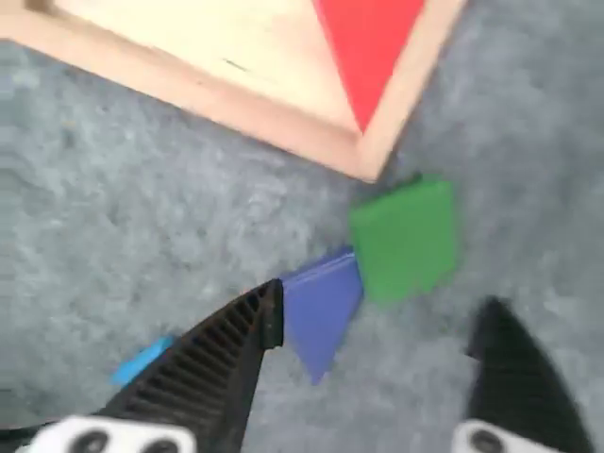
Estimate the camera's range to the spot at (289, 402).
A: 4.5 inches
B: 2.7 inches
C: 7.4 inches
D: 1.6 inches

C: 7.4 inches

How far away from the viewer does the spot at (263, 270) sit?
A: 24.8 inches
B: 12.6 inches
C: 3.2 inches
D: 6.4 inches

D: 6.4 inches

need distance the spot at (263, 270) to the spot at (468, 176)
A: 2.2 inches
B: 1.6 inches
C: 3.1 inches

C: 3.1 inches

